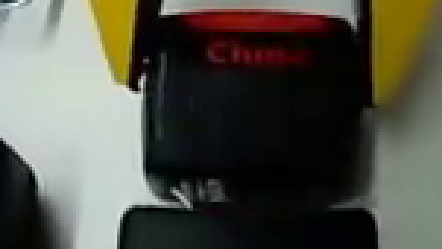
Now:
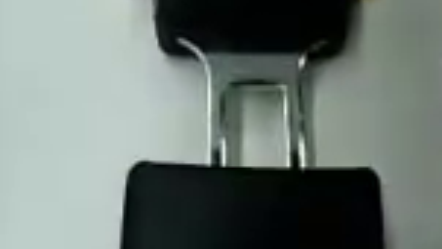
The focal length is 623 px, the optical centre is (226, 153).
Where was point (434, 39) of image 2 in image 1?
hidden
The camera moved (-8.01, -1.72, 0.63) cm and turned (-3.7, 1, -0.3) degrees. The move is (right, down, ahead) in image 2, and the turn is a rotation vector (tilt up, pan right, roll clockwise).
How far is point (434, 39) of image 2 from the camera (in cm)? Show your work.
Same point in image 1: hidden, so can't triangulate
Estimated depth ≈ 17.5 cm
